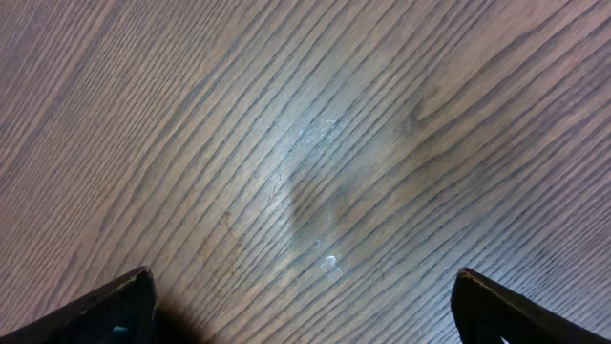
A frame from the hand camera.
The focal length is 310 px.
(1) Taking 0.08m as the threshold, is point [504, 248] beyond it from the camera?
Solution: Yes.
(2) How far does point [351, 166] lie from the point of view of this shot?
Solution: 0.193m.
(3) What's the range from the camera to point [579, 285]?
Solution: 0.173m.
